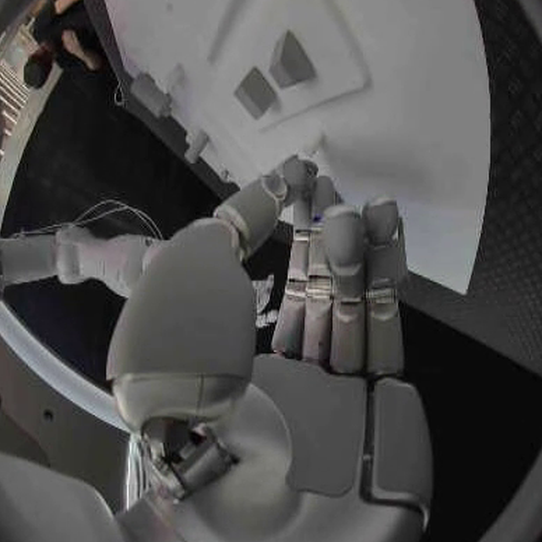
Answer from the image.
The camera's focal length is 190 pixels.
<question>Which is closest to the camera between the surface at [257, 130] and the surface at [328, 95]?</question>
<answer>When the surface at [257, 130] and the surface at [328, 95] are compared by distance to the camera, the closer is the surface at [328, 95].</answer>
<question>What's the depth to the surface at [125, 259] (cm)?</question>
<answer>The depth at the surface at [125, 259] is 32.5 cm.</answer>
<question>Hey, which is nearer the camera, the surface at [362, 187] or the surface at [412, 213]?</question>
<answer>Of the surface at [362, 187] and the surface at [412, 213], nearest the camera position is the surface at [412, 213].</answer>
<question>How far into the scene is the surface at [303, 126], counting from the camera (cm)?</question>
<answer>Judging by eye, the surface at [303, 126] is 12.1 cm from the camera.</answer>
